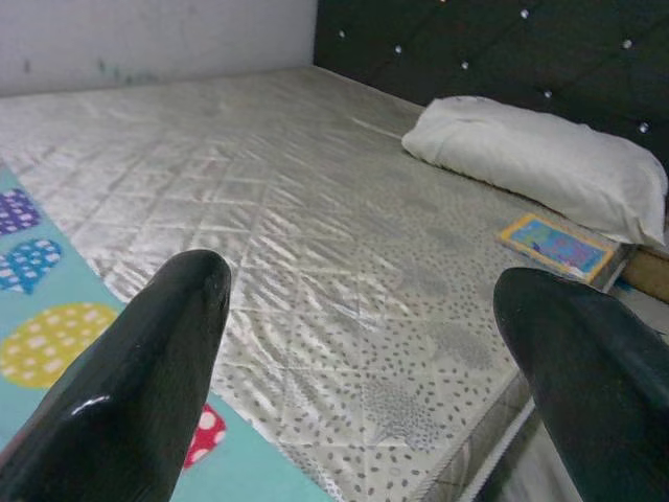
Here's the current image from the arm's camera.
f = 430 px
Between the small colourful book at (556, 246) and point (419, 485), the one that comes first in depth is point (419, 485).
